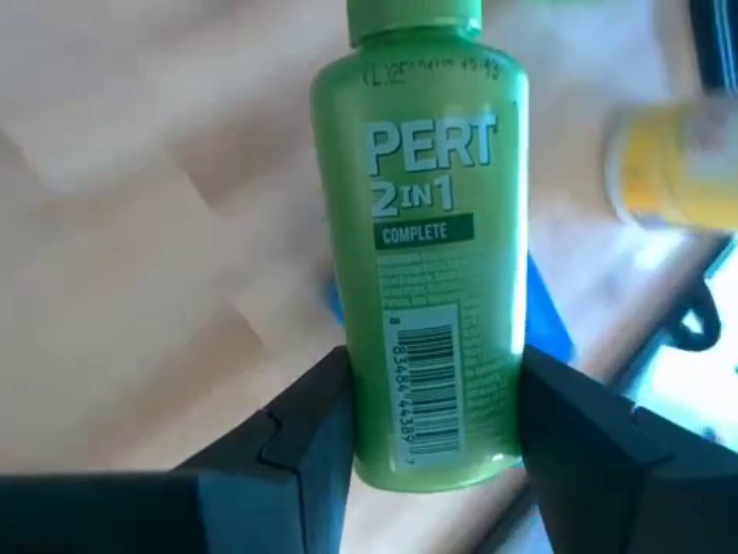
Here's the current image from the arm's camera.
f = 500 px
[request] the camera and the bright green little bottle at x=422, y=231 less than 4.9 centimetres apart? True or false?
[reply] false
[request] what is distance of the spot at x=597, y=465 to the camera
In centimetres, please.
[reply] The camera is 6.6 centimetres from the spot at x=597, y=465.
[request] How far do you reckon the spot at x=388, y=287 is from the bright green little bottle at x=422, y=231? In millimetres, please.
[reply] It's about 11 millimetres.
